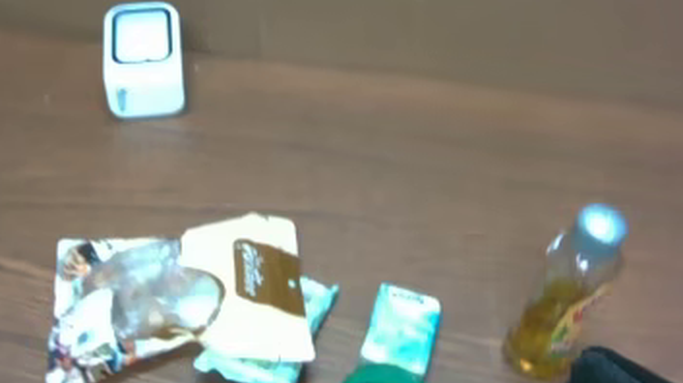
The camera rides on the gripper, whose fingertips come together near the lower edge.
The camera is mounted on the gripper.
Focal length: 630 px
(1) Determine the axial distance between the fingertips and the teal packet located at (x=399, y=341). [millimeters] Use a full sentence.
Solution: To be level with the teal packet located at (x=399, y=341), the gripper must still advance 318 millimetres.
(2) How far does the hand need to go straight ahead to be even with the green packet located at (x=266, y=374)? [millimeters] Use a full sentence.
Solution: The forward offset of the green packet located at (x=266, y=374) from the gripper's fingertips along the gripper's axis is 288 millimetres.
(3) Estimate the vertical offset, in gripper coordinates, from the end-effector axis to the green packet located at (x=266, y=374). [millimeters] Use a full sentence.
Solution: The gripper's vertical error to the green packet located at (x=266, y=374), expressed in its own frame, is 283 millimetres down.
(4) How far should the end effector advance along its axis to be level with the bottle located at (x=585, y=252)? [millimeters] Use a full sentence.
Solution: For the fingertips to be even with the bottle located at (x=585, y=252), the arm must advance 277 millimetres.
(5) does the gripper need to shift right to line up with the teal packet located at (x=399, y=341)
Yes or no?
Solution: yes
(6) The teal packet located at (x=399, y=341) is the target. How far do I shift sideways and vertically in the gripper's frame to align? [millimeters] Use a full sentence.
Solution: The alignment correction needed for the teal packet located at (x=399, y=341) in the gripper frame is 103 millimetres right and 277 millimetres down.
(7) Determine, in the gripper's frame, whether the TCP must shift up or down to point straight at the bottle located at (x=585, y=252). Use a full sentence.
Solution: To aim directly at the bottle located at (x=585, y=252), the end effector must shift, in its own frame, down.
